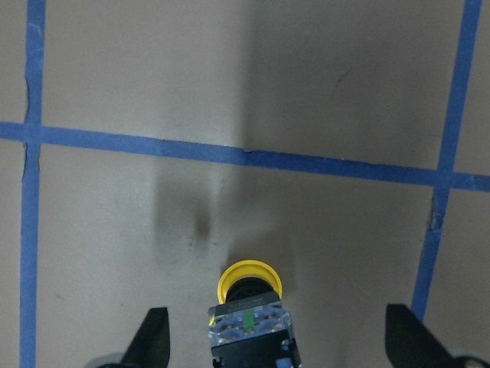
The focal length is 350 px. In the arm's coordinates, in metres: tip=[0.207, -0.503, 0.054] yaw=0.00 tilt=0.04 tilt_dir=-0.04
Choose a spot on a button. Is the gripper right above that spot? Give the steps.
Button: at (249, 307)
Going straight down, the gripper lands at: (274, 312)
Gap right in the picture ≈ -0.011 m
Gap up in the picture ≈ -0.001 m
Picture right, in the arm's axes = (cos(yaw), sin(yaw)) = (cos(0.00), sin(0.00)) = (1.000, 0.000)
Picture up, in the arm's axes = (-sin(yaw), cos(yaw)) = (0.000, 1.000)
Move = gap right × picture right + gap up × picture up = -0.011 × (1.000, 0.000) + (-0.001) × (0.000, 1.000) = (-0.011, -0.001) m
Goal = tip + move = (0.207, -0.503) + (-0.011, -0.001) = (0.196, -0.504) m
Distance to move = √((-0.011)² + (-0.001)²) = 0.011 m
Lined up (within 0.02 m)? 0.011 < 0.02, so yes
